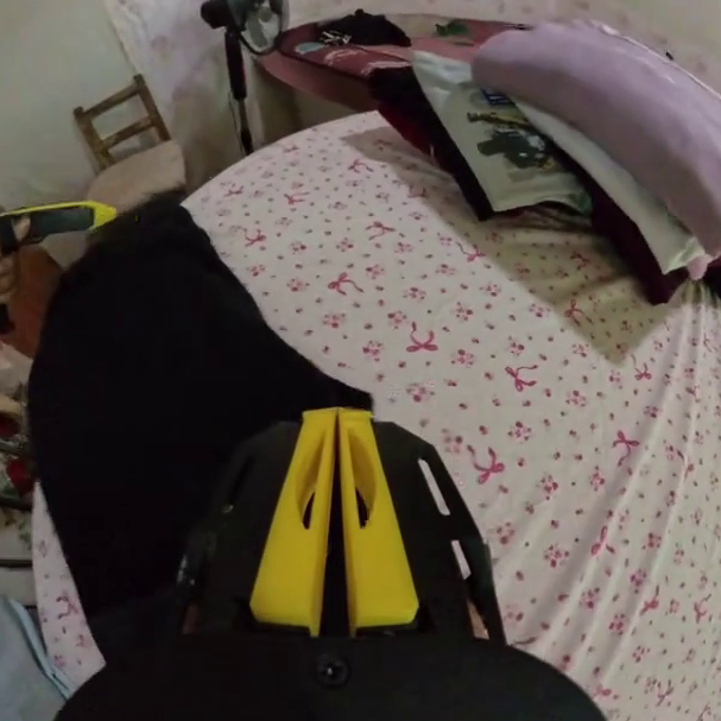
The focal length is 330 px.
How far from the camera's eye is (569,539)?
7.85 inches

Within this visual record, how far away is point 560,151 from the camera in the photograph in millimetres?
300

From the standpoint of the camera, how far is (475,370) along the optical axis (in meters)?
0.266

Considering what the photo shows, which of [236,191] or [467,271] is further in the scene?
[236,191]

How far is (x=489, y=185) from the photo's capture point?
1.010ft

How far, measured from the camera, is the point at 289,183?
39.7 centimetres

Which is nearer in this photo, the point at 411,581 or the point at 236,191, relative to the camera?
the point at 411,581

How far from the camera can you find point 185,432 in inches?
8.42

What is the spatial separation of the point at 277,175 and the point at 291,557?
1.519 ft

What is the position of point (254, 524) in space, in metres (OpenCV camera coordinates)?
(-0.025, 0.038, 0.069)

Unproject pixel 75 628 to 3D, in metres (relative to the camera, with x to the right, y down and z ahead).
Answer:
(-0.242, 0.219, 0.154)

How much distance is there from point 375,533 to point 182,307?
10.53 inches

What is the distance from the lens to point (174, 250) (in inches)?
11.92

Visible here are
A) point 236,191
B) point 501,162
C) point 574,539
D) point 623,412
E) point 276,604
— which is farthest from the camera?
point 236,191

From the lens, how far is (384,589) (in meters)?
0.057

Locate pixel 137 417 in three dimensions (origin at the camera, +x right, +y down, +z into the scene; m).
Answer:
(-0.170, 0.039, 0.217)

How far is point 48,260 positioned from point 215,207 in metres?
1.547

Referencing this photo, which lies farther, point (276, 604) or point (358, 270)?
point (358, 270)

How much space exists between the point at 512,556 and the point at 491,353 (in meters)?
0.160

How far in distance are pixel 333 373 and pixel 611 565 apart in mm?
274

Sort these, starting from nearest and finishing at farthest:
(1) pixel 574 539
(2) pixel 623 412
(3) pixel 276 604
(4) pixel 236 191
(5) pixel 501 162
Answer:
(3) pixel 276 604 < (1) pixel 574 539 < (2) pixel 623 412 < (5) pixel 501 162 < (4) pixel 236 191

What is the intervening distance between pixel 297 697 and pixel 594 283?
16.30 inches

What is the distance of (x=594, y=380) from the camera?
10.35 inches
